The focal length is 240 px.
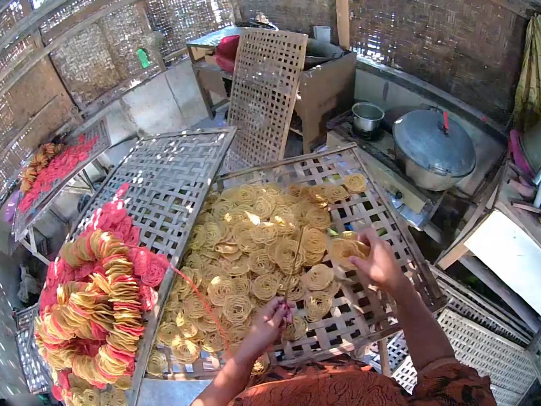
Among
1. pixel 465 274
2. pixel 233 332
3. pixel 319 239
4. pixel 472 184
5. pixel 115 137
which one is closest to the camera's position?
pixel 233 332

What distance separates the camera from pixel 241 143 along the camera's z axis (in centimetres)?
167.1

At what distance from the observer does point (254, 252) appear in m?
0.565

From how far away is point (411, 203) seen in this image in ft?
3.378

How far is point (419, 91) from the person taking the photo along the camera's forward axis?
108.8 centimetres

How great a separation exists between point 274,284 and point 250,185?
0.296m

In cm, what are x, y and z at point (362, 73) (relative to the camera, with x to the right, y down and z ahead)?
(60.2, -85.2, 132.7)

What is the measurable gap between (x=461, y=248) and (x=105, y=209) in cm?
138.3

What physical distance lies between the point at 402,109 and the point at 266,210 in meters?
1.064

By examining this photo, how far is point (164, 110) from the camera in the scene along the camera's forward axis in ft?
6.471

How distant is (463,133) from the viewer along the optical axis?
0.836 m

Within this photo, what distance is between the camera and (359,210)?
62.7cm

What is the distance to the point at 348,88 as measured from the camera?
4.593 ft

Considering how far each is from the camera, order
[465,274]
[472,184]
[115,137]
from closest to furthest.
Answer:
[465,274] → [472,184] → [115,137]

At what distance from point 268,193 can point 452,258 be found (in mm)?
882

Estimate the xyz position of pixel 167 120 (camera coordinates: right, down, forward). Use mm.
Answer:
(-996, -773, 2056)

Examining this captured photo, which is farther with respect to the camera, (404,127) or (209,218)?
(404,127)

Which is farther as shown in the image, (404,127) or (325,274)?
(404,127)

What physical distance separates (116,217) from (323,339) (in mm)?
693

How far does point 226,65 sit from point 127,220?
144.5cm

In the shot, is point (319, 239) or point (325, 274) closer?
point (325, 274)

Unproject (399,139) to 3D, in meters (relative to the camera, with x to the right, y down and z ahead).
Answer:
(0.564, -0.275, 0.913)

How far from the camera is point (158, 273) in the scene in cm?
53.1
